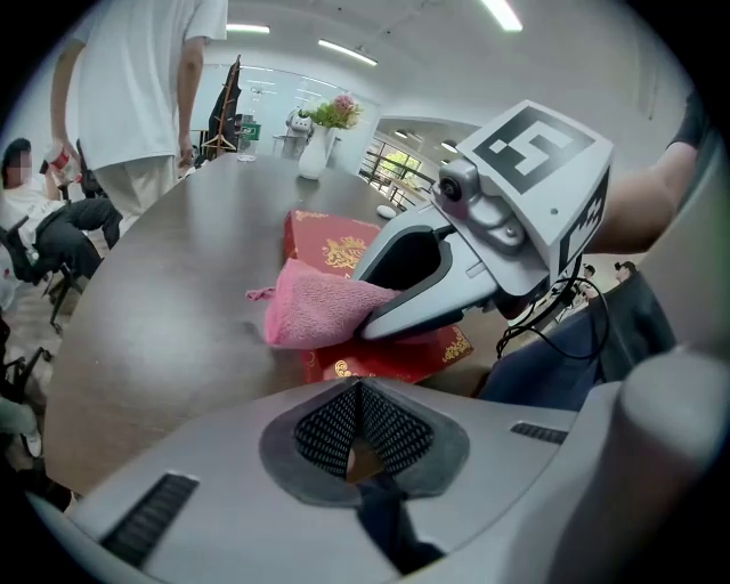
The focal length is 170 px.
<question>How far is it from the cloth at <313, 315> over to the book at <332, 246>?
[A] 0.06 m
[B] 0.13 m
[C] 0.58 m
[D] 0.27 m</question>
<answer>[B]</answer>
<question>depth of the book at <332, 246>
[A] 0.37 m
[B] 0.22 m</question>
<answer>[B]</answer>
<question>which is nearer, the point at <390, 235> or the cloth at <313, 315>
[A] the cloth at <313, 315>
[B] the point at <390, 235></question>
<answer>[A]</answer>
